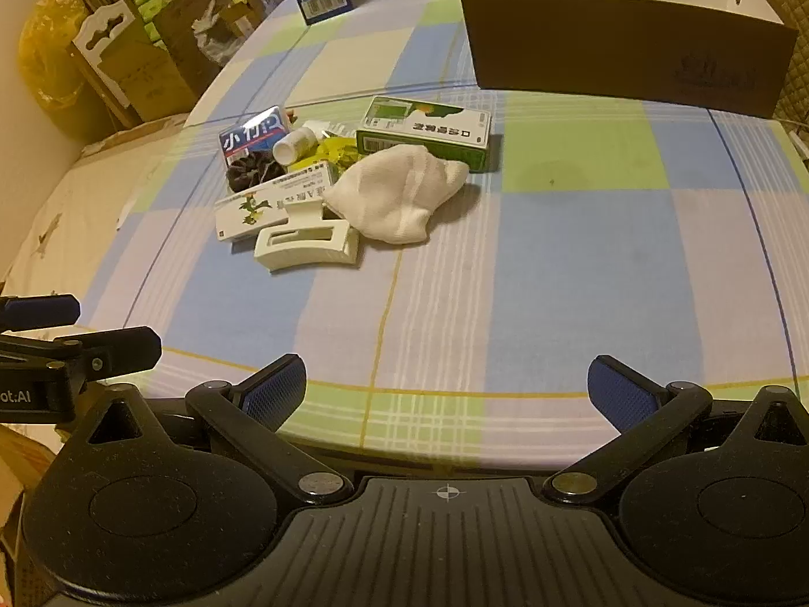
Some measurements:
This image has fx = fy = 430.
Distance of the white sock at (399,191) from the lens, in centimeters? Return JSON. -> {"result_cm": 33.7}
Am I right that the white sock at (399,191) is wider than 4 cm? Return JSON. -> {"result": true}
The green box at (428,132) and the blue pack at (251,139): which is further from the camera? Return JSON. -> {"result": "blue pack"}
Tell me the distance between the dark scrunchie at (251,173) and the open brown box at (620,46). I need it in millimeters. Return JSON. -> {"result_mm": 393}
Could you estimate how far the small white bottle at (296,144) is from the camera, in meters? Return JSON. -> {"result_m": 0.399}
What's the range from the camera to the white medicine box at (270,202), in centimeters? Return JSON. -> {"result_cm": 36.1}
